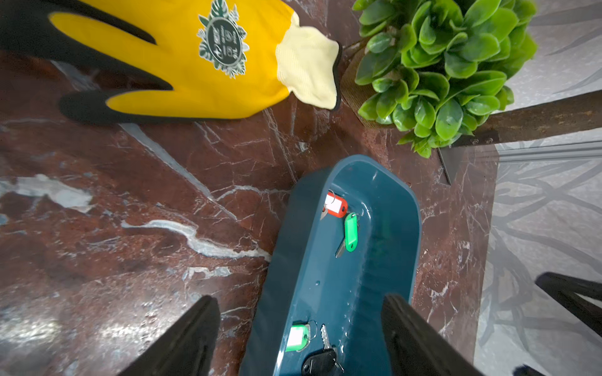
The straight-line distance between the gripper tips and the glove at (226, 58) is 162 millimeters.
To center on the green-tagged key at (352, 217), the arm must translate right.
The green-tagged key at (352, 217) lies ahead of the gripper tips, along the gripper axis, by 151 millimeters.
